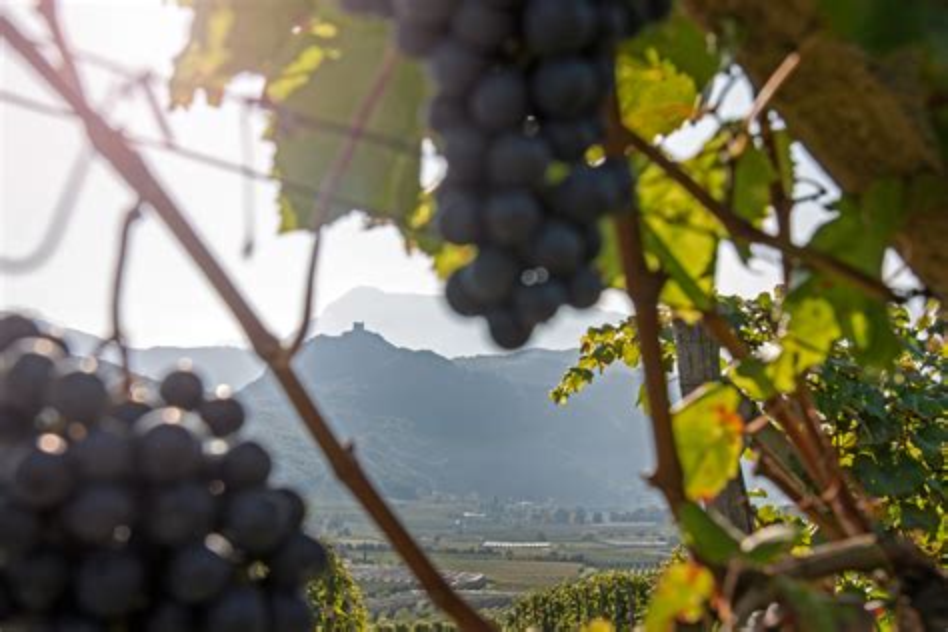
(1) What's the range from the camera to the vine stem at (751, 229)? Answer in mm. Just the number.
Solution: 850
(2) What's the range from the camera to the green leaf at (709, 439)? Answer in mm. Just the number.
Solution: 868
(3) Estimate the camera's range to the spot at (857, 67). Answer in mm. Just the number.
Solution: 758
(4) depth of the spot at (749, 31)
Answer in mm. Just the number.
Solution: 770
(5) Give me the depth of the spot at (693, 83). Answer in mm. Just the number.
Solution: 887
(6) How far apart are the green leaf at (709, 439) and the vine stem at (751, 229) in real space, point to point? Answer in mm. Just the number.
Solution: 106
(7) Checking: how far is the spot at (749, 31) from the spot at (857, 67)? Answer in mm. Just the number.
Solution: 50
